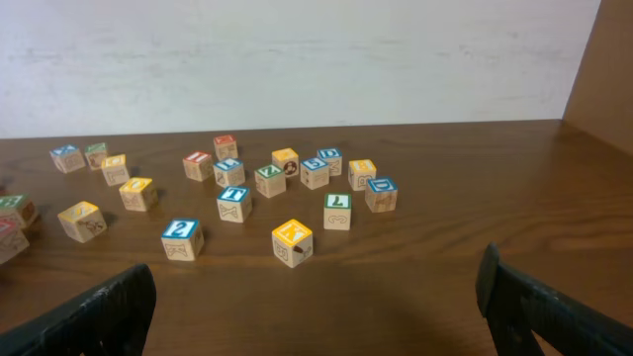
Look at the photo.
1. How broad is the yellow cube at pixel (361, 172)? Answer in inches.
around 1.4 in
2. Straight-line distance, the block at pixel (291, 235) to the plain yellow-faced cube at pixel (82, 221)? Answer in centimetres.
around 22.9 cm
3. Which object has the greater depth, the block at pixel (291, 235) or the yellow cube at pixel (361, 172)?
the yellow cube
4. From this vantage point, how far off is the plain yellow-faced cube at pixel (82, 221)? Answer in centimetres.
around 34.2 cm
